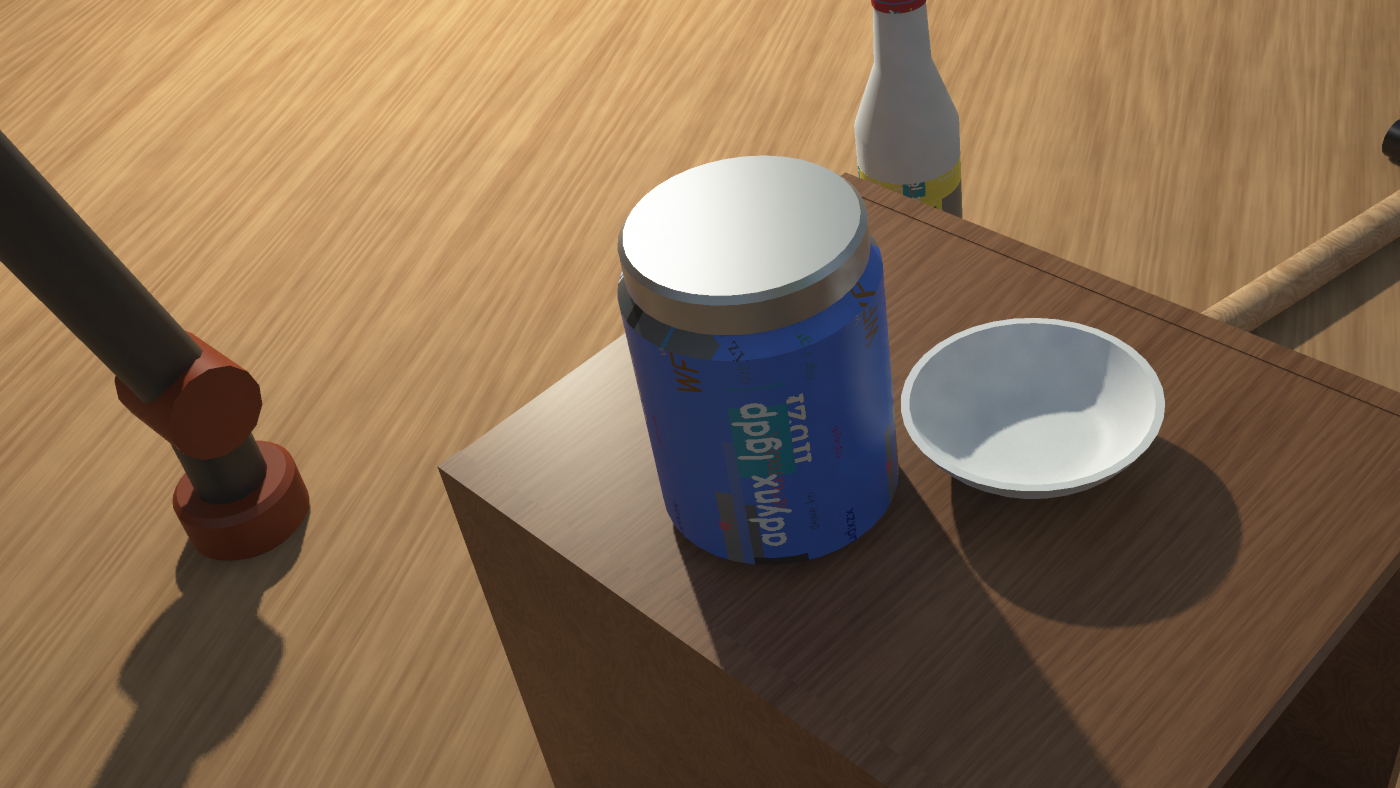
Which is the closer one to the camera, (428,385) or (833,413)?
(833,413)

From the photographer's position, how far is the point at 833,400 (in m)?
0.445

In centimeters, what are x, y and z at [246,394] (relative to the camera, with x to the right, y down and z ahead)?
(-24.8, 0.0, 80.3)

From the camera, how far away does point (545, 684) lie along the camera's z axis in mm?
610

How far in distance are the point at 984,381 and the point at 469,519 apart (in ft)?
0.658

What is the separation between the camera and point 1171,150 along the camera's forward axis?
3.367 feet

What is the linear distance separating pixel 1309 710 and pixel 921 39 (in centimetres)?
39.7

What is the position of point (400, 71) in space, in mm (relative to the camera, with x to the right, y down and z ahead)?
(-262, -282, 1284)

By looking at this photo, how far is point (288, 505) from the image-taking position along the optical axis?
850 millimetres

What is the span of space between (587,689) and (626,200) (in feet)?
1.862

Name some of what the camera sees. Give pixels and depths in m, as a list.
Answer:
- bowl (1032,407): 0.526 m

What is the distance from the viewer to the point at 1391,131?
3.173ft

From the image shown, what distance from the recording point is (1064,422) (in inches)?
20.38

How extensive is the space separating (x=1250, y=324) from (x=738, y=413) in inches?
20.53

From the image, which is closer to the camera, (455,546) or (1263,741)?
(1263,741)

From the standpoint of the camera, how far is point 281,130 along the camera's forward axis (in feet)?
4.053

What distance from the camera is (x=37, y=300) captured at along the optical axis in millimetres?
1093

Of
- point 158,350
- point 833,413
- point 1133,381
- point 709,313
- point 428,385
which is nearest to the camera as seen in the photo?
point 709,313
